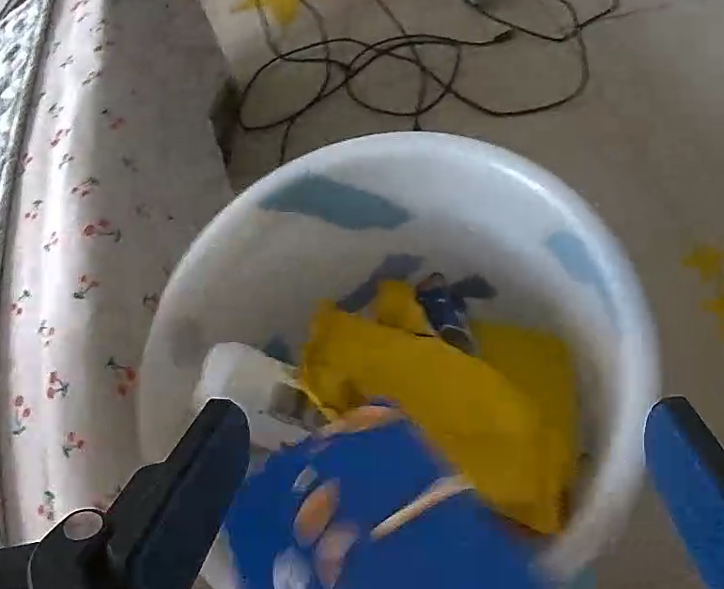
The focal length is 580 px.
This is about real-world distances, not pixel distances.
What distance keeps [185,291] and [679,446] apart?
0.625 ft

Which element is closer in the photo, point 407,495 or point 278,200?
point 407,495

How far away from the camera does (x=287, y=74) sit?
27.62 inches

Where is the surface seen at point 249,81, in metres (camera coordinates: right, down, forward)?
(-0.154, -0.275, 0.716)

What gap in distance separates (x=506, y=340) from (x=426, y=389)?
0.08 metres

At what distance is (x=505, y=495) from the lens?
202 millimetres

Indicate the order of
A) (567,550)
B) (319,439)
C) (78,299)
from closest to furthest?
(567,550), (319,439), (78,299)

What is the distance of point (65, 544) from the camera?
0.231 feet

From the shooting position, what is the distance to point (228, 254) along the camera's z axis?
0.23 metres

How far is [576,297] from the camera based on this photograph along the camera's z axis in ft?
0.72

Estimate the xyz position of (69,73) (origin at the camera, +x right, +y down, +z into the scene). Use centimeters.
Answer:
(-18.8, -13.1, 31.1)

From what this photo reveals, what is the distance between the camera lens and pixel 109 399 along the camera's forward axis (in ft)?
0.67

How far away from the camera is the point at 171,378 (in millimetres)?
220

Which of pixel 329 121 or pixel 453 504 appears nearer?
pixel 453 504

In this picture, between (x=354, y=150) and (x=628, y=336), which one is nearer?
(x=628, y=336)

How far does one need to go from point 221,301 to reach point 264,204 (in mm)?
44

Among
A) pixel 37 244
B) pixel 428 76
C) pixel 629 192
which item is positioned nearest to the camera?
pixel 37 244

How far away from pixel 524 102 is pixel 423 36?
0.17m

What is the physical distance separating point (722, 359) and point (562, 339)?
0.874 ft

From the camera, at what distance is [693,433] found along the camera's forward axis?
8.8 centimetres

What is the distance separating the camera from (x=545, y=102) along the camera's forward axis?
0.58m

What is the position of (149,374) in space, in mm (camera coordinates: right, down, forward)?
(-83, 32, 215)

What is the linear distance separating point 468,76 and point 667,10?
285mm
